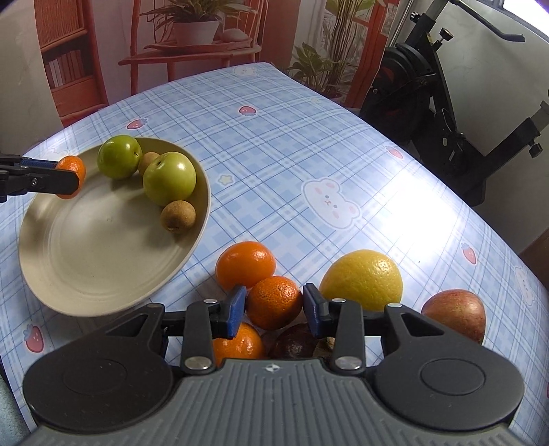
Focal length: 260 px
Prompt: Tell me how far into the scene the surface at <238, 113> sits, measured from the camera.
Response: 33.4 cm

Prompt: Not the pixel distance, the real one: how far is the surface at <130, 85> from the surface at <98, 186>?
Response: 67.4 cm

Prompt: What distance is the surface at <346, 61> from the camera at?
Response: 80.9 cm

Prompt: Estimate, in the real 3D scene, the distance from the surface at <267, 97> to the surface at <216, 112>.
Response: 9.7 cm

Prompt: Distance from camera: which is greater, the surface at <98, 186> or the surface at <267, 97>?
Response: the surface at <267, 97>

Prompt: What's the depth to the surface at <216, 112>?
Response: 33.0 cm

